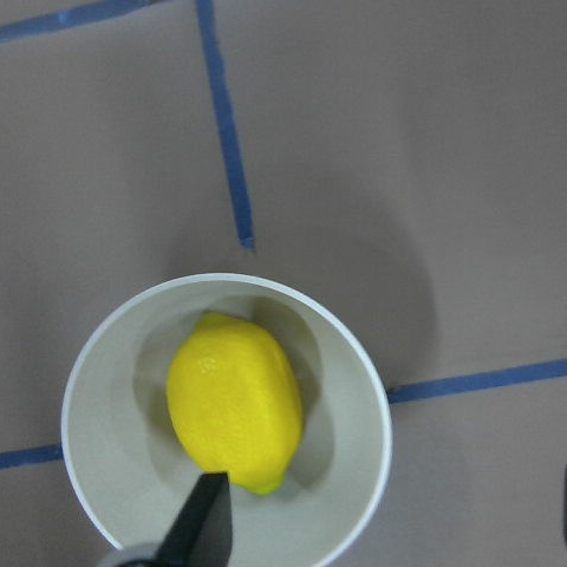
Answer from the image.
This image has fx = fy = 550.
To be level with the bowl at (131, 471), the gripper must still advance 11.5 cm.
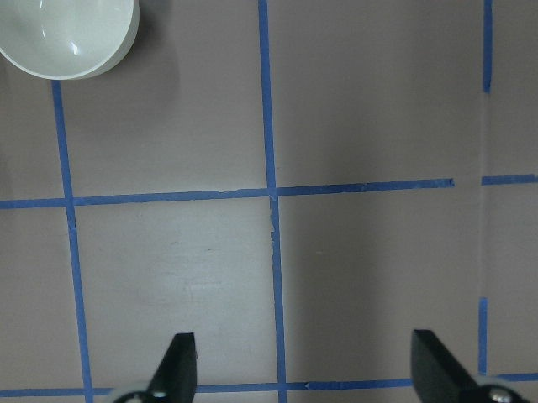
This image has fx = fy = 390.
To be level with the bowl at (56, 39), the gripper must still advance 29.8 cm.
